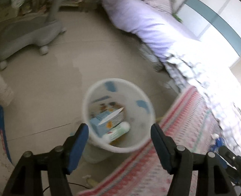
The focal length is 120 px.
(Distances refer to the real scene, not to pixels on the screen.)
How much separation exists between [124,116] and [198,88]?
378 mm

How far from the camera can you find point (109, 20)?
1.197 meters

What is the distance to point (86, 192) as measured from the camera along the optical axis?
171 millimetres

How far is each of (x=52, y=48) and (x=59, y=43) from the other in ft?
0.231

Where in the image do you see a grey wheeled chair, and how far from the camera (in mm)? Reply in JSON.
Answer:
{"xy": [30, 33], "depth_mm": 493}

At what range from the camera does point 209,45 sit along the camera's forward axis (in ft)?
5.346

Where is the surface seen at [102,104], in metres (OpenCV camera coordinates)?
(-0.059, 0.023, 0.384)

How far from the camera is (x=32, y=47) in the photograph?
1.893ft

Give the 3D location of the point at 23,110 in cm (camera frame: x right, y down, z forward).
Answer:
(-46.0, 6.1, 40.2)

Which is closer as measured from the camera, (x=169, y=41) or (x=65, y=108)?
(x=65, y=108)

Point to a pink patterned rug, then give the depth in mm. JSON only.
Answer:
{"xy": [152, 166], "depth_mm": 215}

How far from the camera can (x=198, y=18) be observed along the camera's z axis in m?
1.594

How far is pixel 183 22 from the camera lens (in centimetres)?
192.1

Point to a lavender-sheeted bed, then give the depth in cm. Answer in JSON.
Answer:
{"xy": [142, 22], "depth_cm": 67.3}

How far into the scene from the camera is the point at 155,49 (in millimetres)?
668

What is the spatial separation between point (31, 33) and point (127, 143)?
33.32 inches

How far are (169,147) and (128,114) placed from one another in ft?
0.956

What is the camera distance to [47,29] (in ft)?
1.876

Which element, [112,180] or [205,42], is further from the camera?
[205,42]

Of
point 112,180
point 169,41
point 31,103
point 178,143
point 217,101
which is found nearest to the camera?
point 112,180
